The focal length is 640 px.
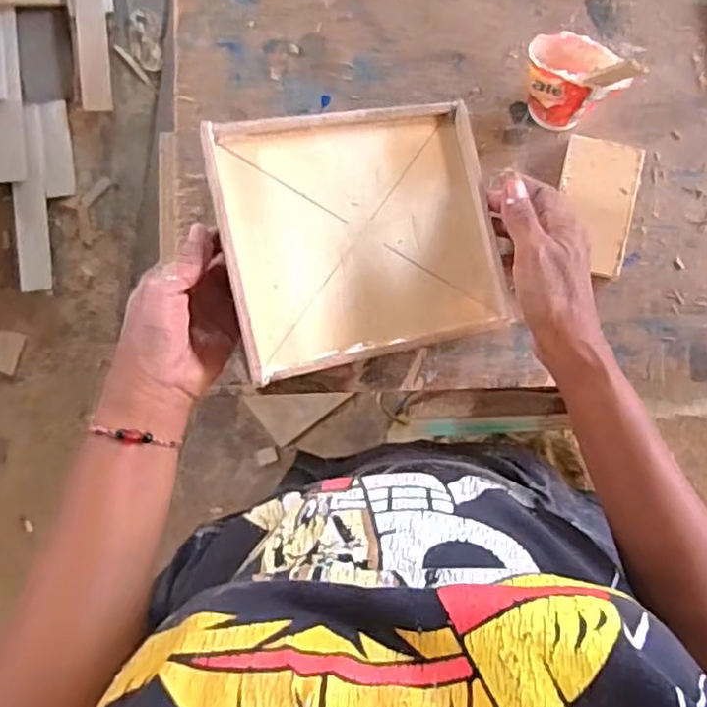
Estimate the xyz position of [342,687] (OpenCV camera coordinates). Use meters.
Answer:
(-0.003, 0.114, 0.231)

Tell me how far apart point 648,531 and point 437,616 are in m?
0.155

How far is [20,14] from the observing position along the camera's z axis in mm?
1296

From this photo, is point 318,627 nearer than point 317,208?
Yes

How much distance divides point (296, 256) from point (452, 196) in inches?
4.71

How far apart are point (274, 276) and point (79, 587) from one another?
20.1 centimetres

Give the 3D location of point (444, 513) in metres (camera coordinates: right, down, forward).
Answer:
(0.049, 0.083, 0.339)

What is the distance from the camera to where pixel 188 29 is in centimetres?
47.6

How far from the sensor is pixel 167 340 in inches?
15.66

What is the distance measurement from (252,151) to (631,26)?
29.8 cm

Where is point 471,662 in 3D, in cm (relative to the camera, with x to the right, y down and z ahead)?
(4.3, 10.9, 23.2)

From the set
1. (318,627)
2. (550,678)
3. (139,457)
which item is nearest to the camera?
(550,678)

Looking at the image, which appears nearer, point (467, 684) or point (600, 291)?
point (467, 684)

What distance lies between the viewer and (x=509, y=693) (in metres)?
0.220

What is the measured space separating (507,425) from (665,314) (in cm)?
26.3

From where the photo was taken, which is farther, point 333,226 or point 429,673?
point 333,226

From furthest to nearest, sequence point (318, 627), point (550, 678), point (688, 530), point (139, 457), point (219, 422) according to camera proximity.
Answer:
point (219, 422), point (139, 457), point (688, 530), point (318, 627), point (550, 678)

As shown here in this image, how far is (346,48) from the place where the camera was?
0.468 meters

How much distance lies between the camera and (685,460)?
127.9cm

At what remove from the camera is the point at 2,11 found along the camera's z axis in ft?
4.265

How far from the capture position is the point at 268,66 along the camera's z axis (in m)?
0.475

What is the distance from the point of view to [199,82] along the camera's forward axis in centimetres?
47.7

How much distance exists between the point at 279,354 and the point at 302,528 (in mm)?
110
